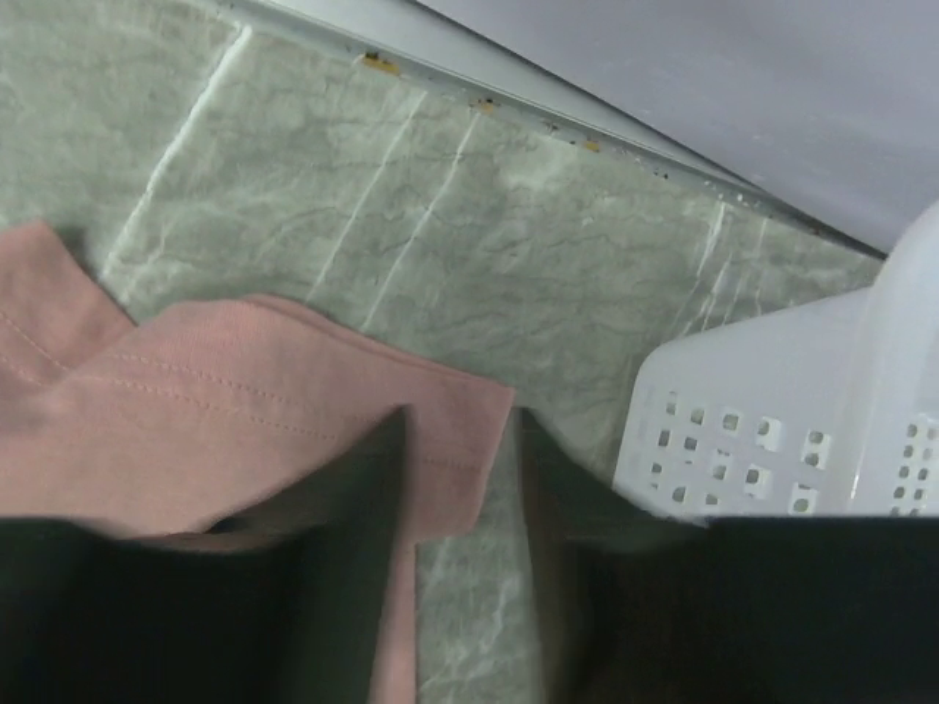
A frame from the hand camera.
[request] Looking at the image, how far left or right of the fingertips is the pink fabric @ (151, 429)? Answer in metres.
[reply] Approximately 0.069 metres left.
